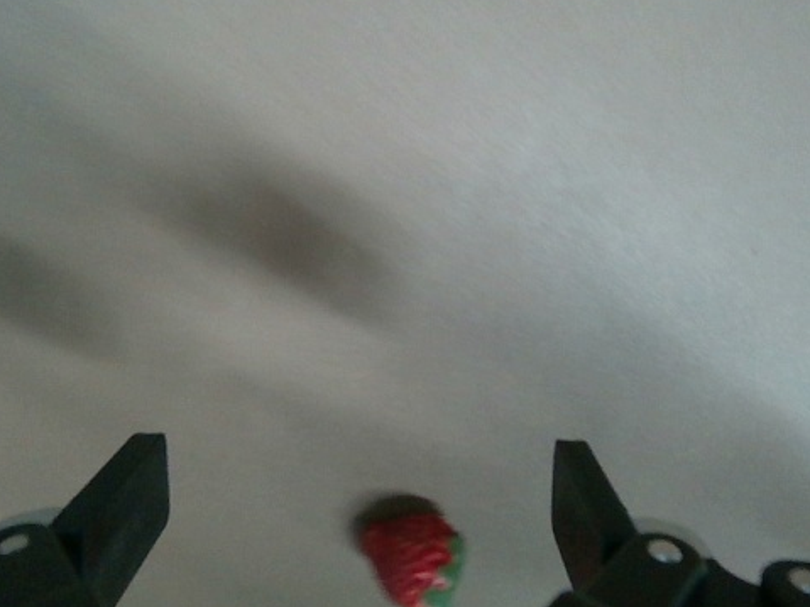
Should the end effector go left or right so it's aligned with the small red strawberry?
With the gripper as reference, the small red strawberry sits to the right.
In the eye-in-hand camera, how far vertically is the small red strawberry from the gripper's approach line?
For the arm to point straight at the small red strawberry, its up/down shift in the gripper's own frame is 4.8 centimeters down.
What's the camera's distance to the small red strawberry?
The small red strawberry appears at a camera distance of 21.3 centimeters.
